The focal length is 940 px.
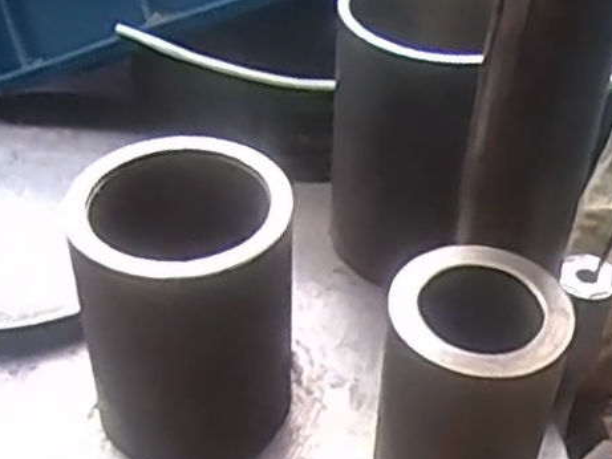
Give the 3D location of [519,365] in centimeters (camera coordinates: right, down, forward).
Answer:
(9.9, 6.3, 42.9)

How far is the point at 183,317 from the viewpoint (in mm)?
465

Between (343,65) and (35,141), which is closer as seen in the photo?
(343,65)

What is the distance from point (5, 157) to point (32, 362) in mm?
194

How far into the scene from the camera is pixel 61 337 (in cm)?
60.6

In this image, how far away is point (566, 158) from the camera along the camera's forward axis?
47.4 centimetres

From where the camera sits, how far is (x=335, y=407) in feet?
1.864

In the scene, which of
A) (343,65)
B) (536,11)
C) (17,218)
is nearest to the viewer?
(536,11)

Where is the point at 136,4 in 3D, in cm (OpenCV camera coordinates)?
(-12.7, -17.0, 71.9)

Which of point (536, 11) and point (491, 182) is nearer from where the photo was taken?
point (536, 11)

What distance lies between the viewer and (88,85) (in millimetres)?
820

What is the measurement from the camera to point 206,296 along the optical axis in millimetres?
456

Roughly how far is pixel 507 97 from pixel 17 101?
0.472 meters

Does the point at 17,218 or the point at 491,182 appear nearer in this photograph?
the point at 491,182

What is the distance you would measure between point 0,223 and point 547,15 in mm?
416

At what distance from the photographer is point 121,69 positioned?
2.701 feet

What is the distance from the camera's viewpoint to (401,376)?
18.59 inches

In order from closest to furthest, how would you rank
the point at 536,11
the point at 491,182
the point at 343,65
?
the point at 536,11 → the point at 491,182 → the point at 343,65

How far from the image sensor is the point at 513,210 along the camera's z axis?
0.497 meters

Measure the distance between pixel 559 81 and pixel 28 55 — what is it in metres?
0.448

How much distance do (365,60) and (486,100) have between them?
4.32 inches

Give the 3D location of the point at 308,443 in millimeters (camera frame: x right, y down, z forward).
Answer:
(2, 124, 548)

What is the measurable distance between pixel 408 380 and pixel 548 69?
6.62 inches
